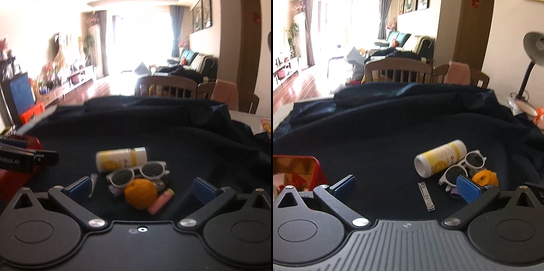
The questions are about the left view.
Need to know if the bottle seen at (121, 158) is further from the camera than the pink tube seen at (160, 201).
Yes
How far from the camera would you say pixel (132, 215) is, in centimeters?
Approximately 24.4 centimeters
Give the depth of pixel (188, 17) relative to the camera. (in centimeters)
Approximately 322.4 centimeters
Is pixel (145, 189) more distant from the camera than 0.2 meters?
Yes
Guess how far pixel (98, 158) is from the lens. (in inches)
Approximately 12.5 inches
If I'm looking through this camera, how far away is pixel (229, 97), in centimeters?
Approximately 86.2 centimeters
